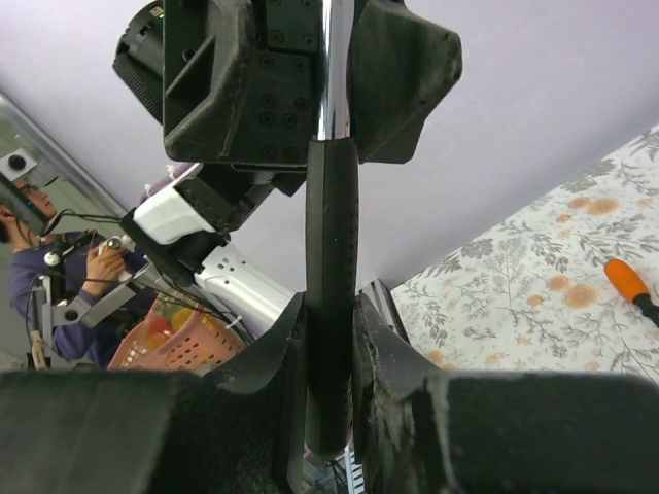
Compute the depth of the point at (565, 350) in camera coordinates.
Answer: 0.472 meters.
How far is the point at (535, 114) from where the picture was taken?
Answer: 0.711 meters.
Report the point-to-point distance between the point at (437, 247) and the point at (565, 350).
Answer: 0.371 meters.
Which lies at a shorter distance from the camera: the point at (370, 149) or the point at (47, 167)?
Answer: The point at (370, 149).
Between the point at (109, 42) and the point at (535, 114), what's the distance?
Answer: 0.729 meters.
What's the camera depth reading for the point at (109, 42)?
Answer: 0.638 meters.
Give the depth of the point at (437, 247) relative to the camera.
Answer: 0.815 meters.
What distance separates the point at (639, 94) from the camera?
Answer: 0.708 meters.
